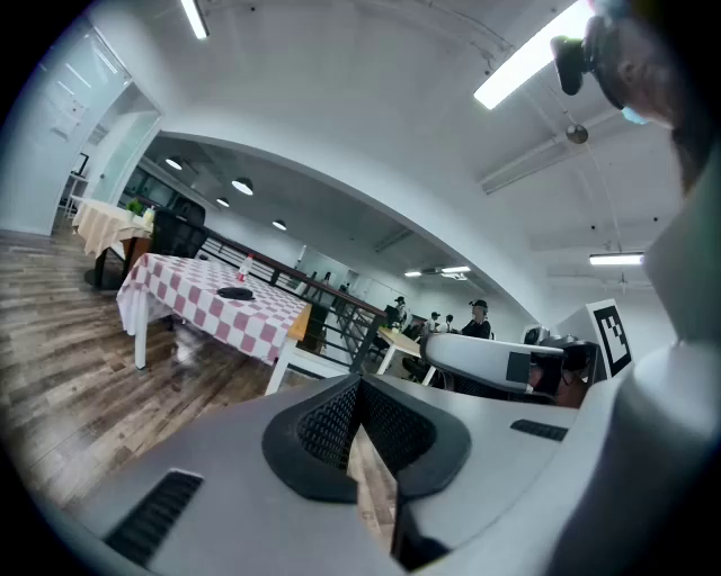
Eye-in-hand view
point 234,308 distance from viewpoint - 26.3 inches
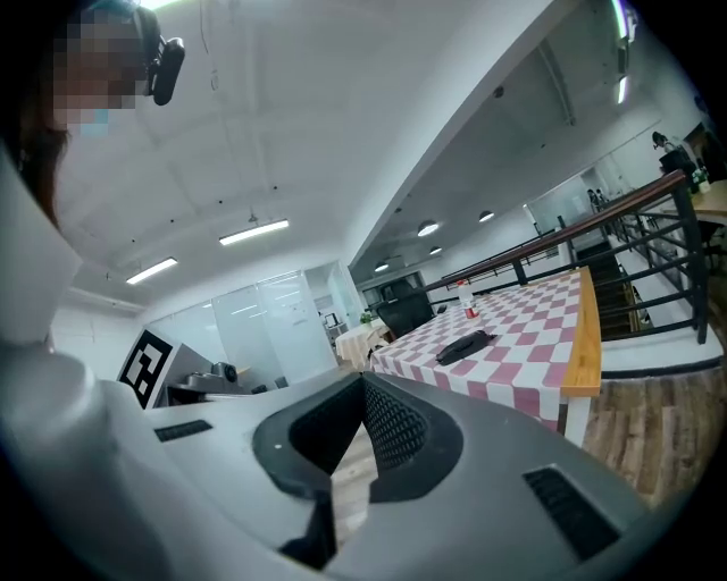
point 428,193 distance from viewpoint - 152.6 inches
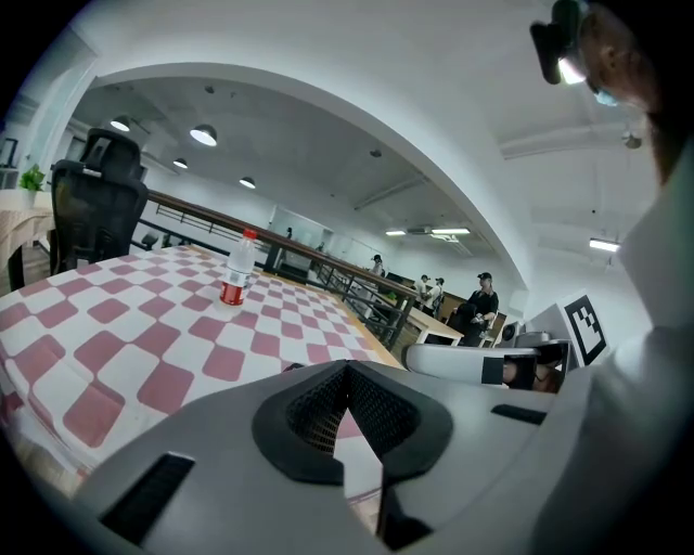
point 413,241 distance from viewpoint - 235.6 inches
